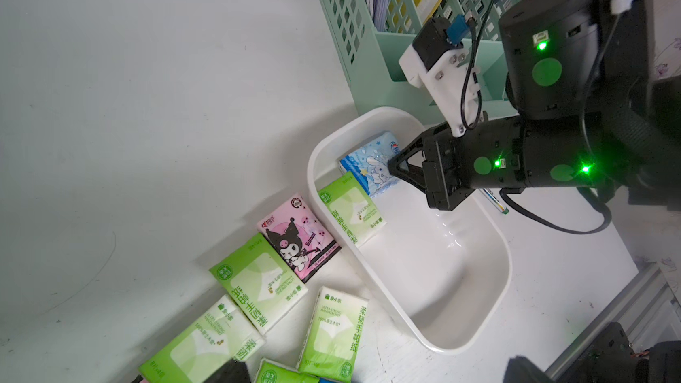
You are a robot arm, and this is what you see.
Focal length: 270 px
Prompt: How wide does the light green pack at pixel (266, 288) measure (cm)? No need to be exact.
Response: The light green pack at pixel (266, 288): about 7 cm.

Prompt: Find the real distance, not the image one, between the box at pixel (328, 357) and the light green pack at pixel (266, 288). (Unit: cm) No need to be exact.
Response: Close to 8 cm.

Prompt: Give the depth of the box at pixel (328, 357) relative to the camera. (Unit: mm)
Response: 253 mm from the camera.

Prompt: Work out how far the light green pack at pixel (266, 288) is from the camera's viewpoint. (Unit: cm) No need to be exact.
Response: Looks like 25 cm.

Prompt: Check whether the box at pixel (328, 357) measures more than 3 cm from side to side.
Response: yes

